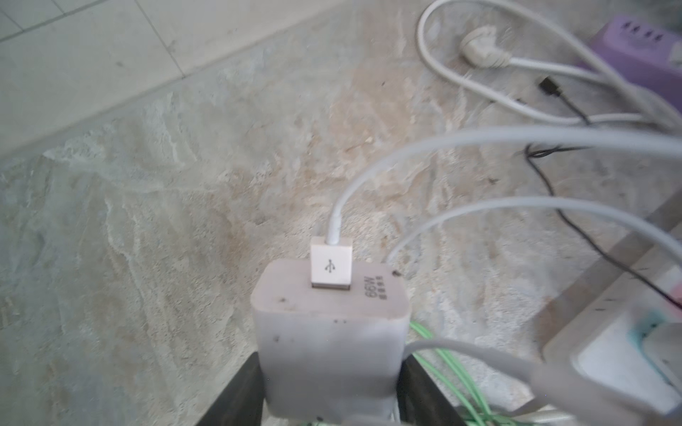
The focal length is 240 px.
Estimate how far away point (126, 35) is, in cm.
25.4
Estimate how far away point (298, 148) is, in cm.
25.7
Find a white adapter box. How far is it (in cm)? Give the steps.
Location: (330, 334)
Opposite edges: (257, 338), (404, 345)
Size in the image = √((404 − 257)² + (345 − 338)²) = 147 px
Real size ≈ 4.6 cm
Distance = focal length × real size ÷ size in the image = 240 × 4.6 ÷ 147 = 7.5 cm
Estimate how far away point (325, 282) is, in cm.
7.9
